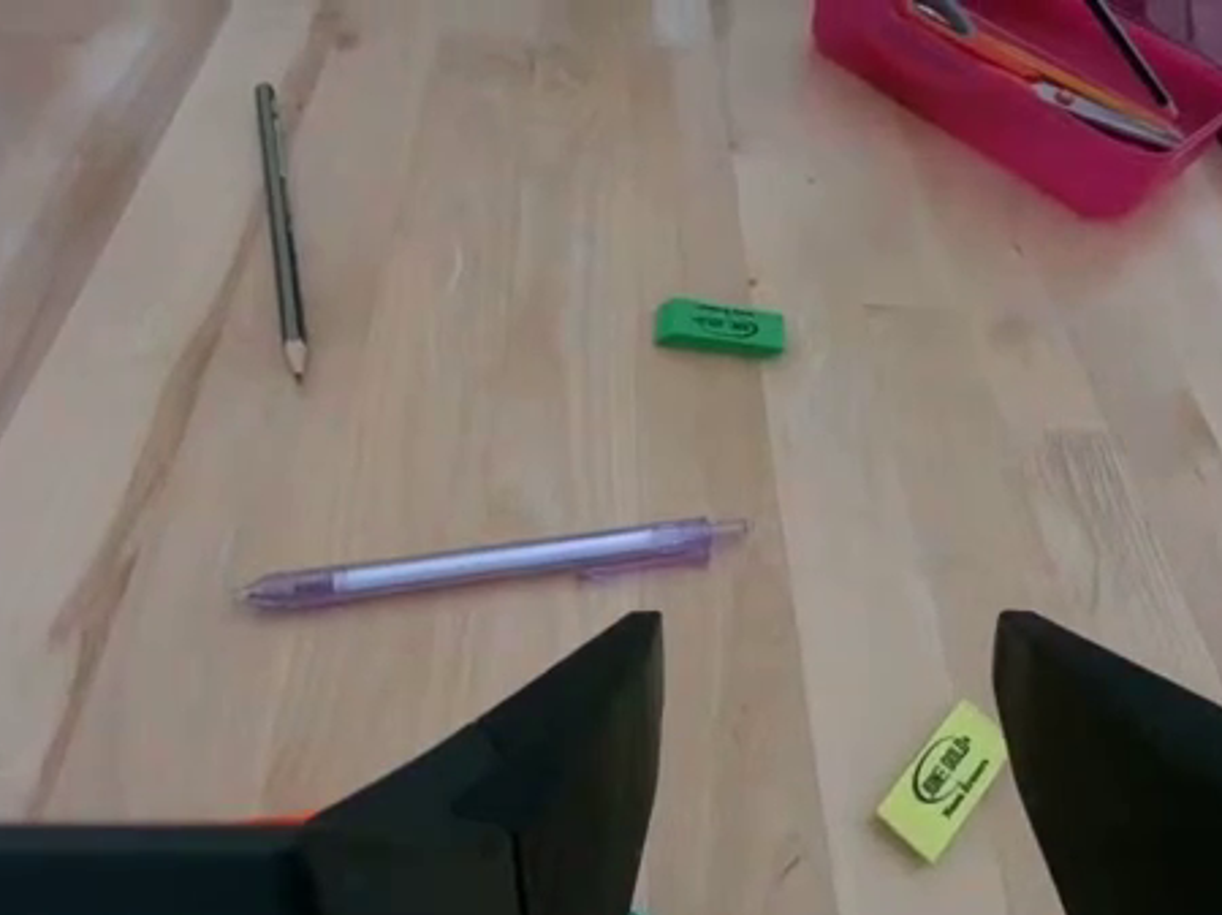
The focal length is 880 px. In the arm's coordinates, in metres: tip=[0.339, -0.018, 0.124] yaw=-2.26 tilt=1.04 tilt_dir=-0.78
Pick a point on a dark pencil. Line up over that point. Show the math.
Dark pencil: at (294, 340)
Where the gripper would land: (694, 912)
Gap right in the picture: about -0.142 m
Gap up in the picture: about 0.168 m
Picture right, in the arm's axes = (cos(yaw), sin(yaw)) = (cos(-2.26), sin(-2.26)) = (-0.636, -0.772)
Picture up, in the arm's axes = (-sin(yaw), cos(yaw)) = (0.772, -0.636)
Move = gap right * picture right + gap up * picture up = -0.142 * (-0.636, -0.772) + 0.168 * (0.772, -0.636) = (0.220, 0.003) m
New position = tip + move = (0.339, -0.018) + (0.220, 0.003) = (0.559, -0.015) m
Distance to move = sqrt(0.220^2 + 0.003^2) = 0.220 m
Lined up before the move (within 0.02 m)? 0.220 >= 0.02, so no
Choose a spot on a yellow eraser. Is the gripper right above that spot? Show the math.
Yellow eraser: at (940, 786)
Where the gripper would land: (694, 912)
Gap right in the picture: about 0.065 m
Gap up in the picture: about 0.034 m
Picture right, in the arm's axes = (cos(yaw), sin(yaw)) = (cos(-2.26), sin(-2.26)) = (-0.636, -0.772)
Picture up, in the arm's axes = (-sin(yaw), cos(yaw)) = (0.772, -0.636)
Move = gap right * picture right + gap up * picture up = 0.065 * (-0.636, -0.772) + 0.034 * (0.772, -0.636) = (-0.015, -0.072) m
New position = tip + move = (0.339, -0.018) + (-0.015, -0.072) = (0.324, -0.090) m
Distance to move = sqrt((-0.015)^2 + (-0.072)^2) = 0.074 m
Lined up (within 0.02 m)? 0.074 >= 0.02, so no
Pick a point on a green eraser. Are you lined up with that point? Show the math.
Green eraser: at (704, 327)
Where the gripper would land: (694, 912)
Gap right in the picture: about -0.006 m
Gap up in the picture: about 0.200 m
Picture right, in the arm's axes = (cos(yaw), sin(yaw)) = (cos(-2.26), sin(-2.26)) = (-0.636, -0.772)
Picture up, in the arm's axes = (-sin(yaw), cos(yaw)) = (0.772, -0.636)
Move = gap right * picture right + gap up * picture up = -0.006 * (-0.636, -0.772) + 0.200 * (0.772, -0.636) = (0.158, -0.123) m
New position = tip + move = (0.339, -0.018) + (0.158, -0.123) = (0.497, -0.141) m
Distance to move = sqrt(0.158^2 + (-0.123)^2) = 0.200 m
Lined up (within 0.02 m)? 0.200 >= 0.02, so no
